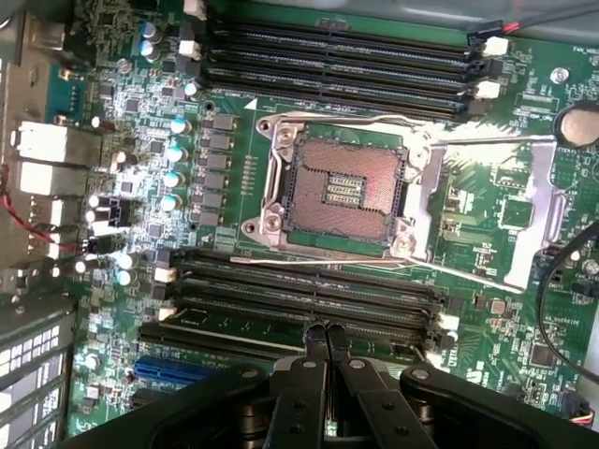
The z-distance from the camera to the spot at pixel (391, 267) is 0.197 m.
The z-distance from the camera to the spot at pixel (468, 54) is 0.182 m.
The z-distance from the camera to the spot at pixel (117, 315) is 0.212 m.
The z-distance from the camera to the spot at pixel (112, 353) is 0.214 m.
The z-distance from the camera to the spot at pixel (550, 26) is 0.173 m.
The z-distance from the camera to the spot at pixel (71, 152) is 0.181 m.
